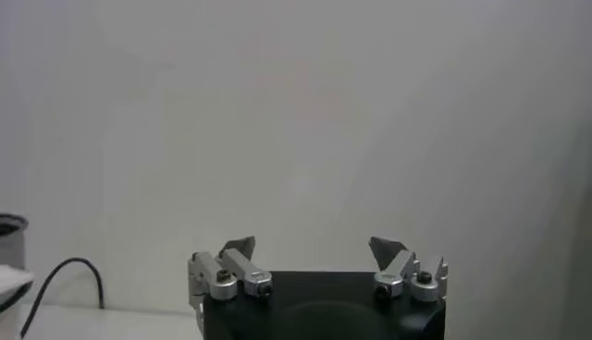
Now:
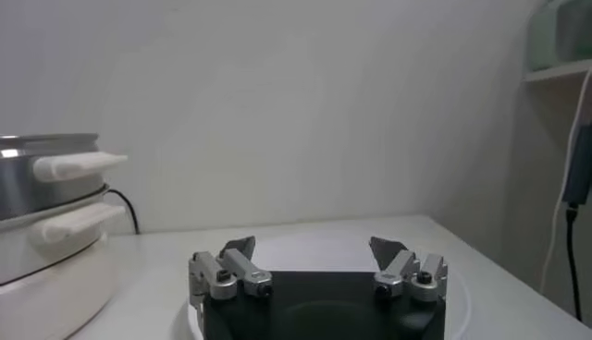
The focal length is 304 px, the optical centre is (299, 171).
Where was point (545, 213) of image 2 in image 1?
out of view
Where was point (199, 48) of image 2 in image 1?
[192, 112]
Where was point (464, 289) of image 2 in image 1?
out of view
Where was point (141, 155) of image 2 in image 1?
[116, 222]
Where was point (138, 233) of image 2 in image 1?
[102, 307]
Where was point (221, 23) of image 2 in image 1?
[220, 87]
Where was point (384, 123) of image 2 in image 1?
[401, 221]
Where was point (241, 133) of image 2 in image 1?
[228, 212]
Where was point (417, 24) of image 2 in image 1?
[454, 107]
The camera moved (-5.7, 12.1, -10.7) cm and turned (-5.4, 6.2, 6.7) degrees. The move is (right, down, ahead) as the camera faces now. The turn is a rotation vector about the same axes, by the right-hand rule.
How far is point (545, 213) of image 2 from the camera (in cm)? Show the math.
In image 1: out of view, so can't triangulate
Depth ≈ 69.3 cm
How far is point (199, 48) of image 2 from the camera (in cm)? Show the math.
In image 1: (192, 112)
Lens distortion: small
With the camera's turn undone = (192, 112) rotated by (5.4, -6.2, -6.7) degrees = (142, 94)
Parallax in x = 142 − 199 = -57 px
Pixels from centre = 142 − 299 = -157 px
Depth = (focal length × move right − pixels from centre × move ahead) / parallax = (304 × (-5.7) − (-157) × (-10.7)) / (-57) = (-1732.8 − 1679.9) / (-57) = -3412.7 / (-57) = 59.9 cm
